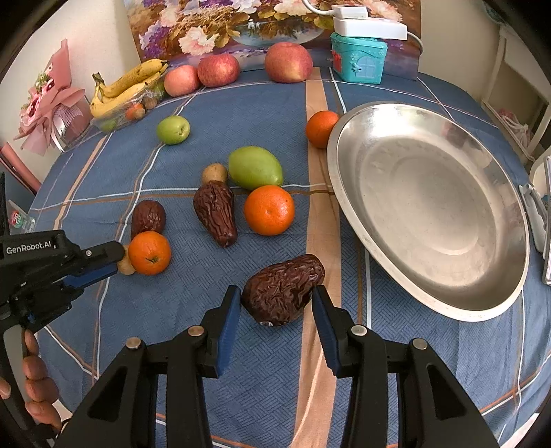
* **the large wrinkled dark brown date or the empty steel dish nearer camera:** the large wrinkled dark brown date
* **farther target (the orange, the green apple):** the green apple
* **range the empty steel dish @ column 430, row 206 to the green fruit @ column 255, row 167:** 15.5 cm
